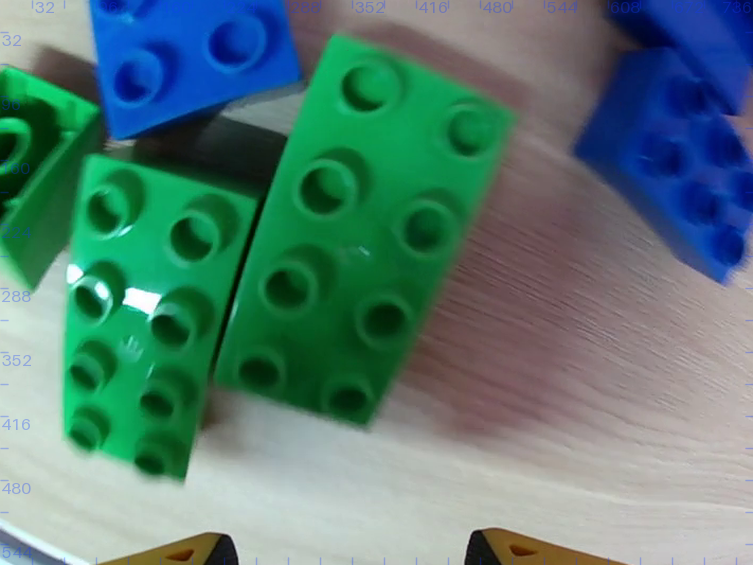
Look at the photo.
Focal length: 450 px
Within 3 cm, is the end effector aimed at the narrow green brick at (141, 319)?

No.

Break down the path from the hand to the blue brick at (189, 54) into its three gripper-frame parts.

Left 2.6 cm, up 9.8 cm and forward 1.1 cm.

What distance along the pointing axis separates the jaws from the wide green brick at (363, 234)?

1.0 cm.

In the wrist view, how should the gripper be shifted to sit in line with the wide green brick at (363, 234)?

Right 0.1 cm and up 6.7 cm.

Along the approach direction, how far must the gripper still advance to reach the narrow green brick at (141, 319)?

0.9 cm.

